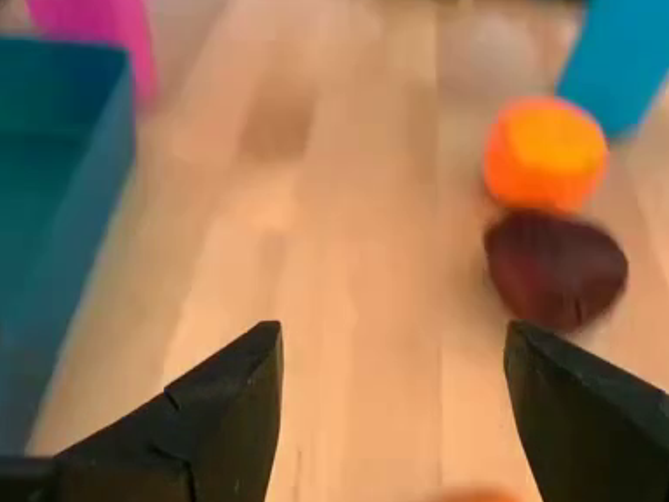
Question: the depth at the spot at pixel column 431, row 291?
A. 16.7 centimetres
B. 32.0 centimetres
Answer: B

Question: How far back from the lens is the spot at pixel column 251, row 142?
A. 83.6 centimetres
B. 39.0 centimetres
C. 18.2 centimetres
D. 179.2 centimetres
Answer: B

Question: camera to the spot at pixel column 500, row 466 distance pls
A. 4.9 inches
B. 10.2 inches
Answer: B

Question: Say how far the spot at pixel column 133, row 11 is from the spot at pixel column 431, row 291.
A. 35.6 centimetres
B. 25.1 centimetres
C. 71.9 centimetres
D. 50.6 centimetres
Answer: B

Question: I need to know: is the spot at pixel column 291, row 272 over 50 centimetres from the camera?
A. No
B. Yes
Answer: A

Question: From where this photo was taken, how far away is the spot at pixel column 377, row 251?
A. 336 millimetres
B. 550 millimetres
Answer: A

